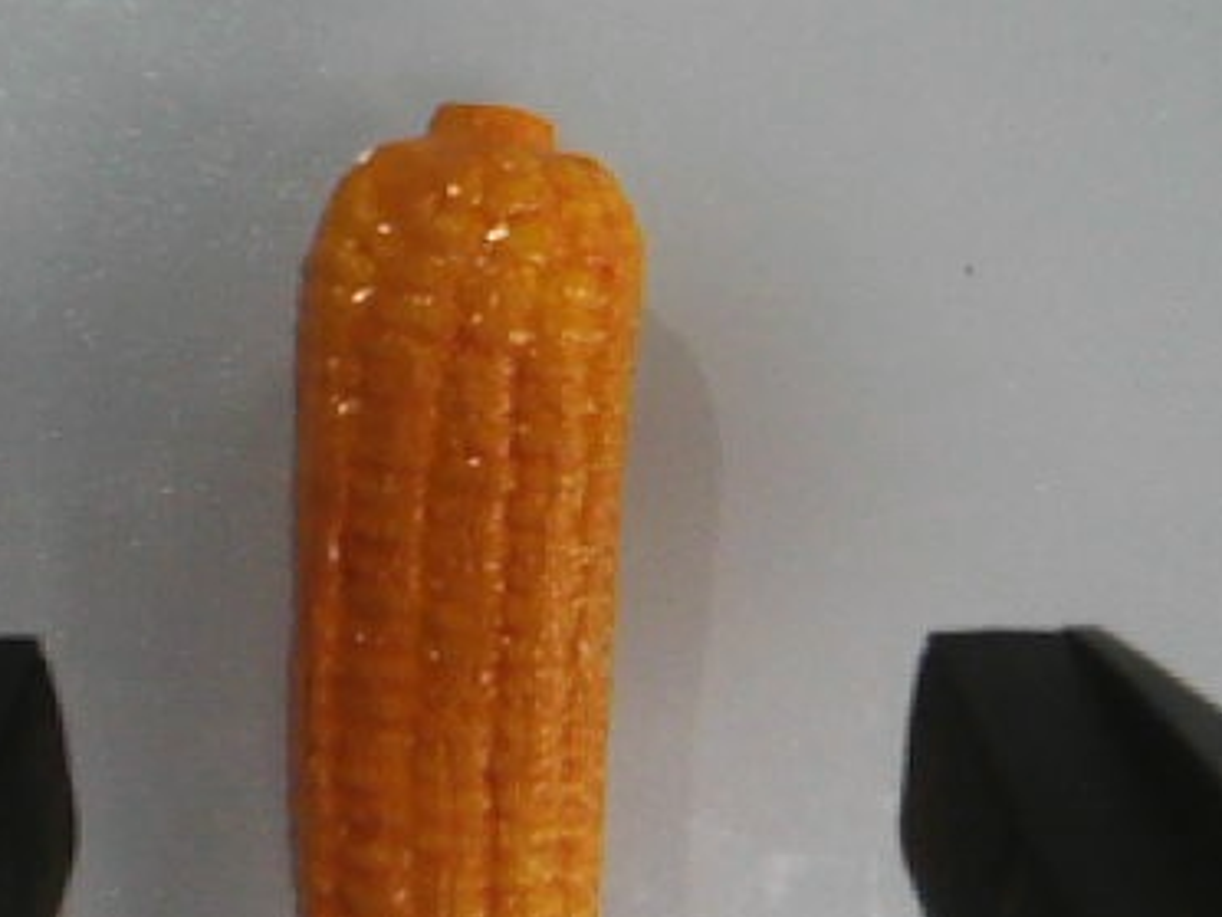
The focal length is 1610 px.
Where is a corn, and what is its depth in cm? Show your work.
Pixel: (468, 330)
Edges: (301, 625), (613, 631)
Size in the image = sqrt((613 - 301)^2 + (631 - 625)^2) = 312 px
Physical size ≈ 3.9 cm
Depth = focal length * physical size / size in the image = 1610 * 3.9 / 312 = 20.1 cm
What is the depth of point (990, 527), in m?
0.235
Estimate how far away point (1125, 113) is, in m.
0.243
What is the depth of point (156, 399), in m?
0.242
